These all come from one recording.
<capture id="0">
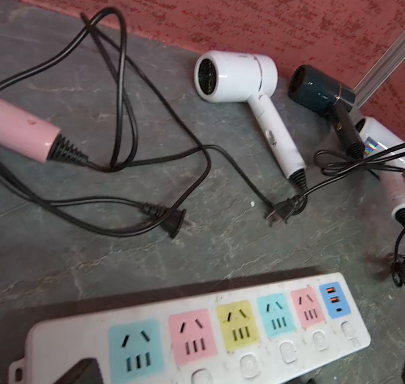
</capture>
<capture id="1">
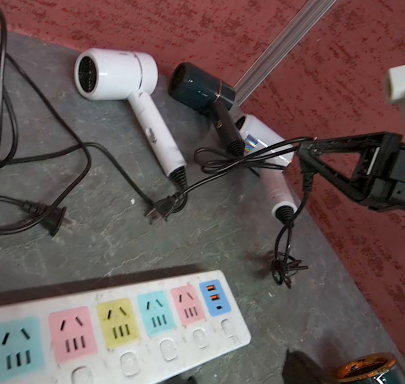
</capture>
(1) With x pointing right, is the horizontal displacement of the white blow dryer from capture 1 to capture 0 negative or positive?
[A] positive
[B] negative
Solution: [A]
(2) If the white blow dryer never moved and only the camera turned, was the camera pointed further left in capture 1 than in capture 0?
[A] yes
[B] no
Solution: [B]
